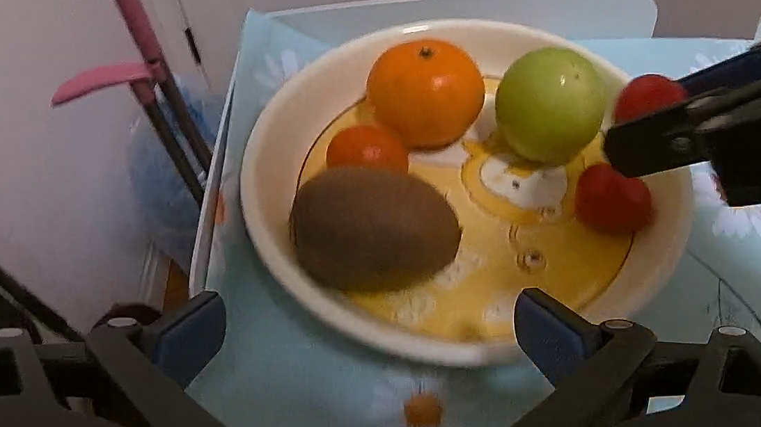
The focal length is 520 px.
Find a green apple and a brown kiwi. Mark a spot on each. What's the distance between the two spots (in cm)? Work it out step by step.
Green apple: pixel (552, 101), depth ~ 21.3 cm
Brown kiwi: pixel (367, 230), depth ~ 18.7 cm
Offset across the image ~ 9.5 cm
Depth offset = 21.3 - 18.7 = 2.6 cm
Total distance = sqrt(offset across the image**2 + depth offset**2) = sqrt(9.5**2 + 2.6**2) = 9.8 cm
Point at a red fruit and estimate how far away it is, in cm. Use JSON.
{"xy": [610, 202], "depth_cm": 20.1}
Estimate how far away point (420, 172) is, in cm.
24.8
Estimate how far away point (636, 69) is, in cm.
29.6
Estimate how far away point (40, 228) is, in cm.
69.1
